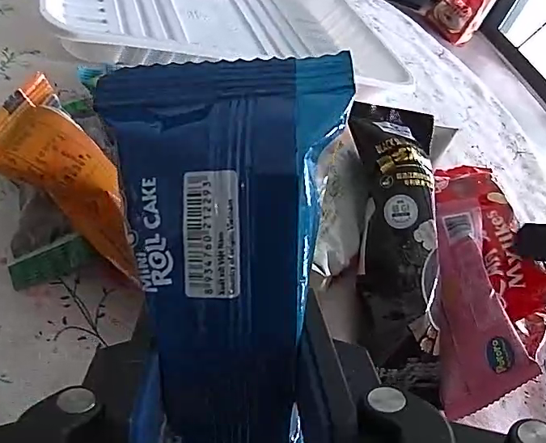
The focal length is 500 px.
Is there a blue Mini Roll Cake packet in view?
Yes
